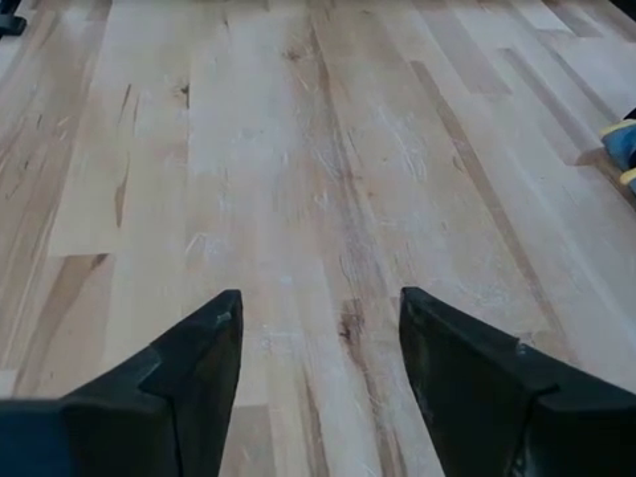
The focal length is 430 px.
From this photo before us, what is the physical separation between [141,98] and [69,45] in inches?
4.75

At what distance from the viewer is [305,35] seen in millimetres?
465

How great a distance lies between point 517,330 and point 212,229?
0.203 m

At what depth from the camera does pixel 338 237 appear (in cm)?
30.0

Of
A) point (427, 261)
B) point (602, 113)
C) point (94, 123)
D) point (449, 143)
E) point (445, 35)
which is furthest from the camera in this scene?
point (445, 35)

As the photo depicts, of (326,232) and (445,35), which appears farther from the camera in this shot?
(445,35)

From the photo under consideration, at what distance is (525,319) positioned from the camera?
27.8 cm

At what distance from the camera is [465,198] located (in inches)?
13.32

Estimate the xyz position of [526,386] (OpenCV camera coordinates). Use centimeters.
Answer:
(3.0, 2.1, 6.5)

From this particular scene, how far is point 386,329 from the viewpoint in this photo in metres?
0.262

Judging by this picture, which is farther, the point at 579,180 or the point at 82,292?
the point at 579,180

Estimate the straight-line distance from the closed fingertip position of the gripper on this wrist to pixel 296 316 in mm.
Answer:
153

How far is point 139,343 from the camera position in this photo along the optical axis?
235 millimetres

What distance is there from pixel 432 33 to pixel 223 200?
1.105 ft

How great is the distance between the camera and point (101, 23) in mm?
439

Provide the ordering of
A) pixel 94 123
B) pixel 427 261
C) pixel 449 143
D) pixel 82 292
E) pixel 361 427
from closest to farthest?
pixel 361 427 < pixel 82 292 < pixel 427 261 < pixel 94 123 < pixel 449 143

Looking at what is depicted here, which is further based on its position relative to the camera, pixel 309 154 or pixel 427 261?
pixel 309 154

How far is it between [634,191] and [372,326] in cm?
24.0

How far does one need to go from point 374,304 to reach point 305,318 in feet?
0.146

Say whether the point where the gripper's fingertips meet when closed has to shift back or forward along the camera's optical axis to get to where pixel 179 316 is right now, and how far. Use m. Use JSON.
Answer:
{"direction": "forward", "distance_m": 0.139}

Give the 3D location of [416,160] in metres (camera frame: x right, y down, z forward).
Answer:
(0.079, -0.063, 0.358)

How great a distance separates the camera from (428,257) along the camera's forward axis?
29.9cm

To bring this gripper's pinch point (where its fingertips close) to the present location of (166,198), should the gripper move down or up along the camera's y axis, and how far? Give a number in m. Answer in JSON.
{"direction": "up", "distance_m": 0.048}

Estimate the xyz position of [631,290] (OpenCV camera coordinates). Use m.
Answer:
(0.206, 0.035, 0.303)

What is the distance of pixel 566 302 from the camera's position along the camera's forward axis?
0.954ft

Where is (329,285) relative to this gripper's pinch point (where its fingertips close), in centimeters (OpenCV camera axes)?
(0.6, 1.1, 16.6)

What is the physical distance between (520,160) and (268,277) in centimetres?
24.0
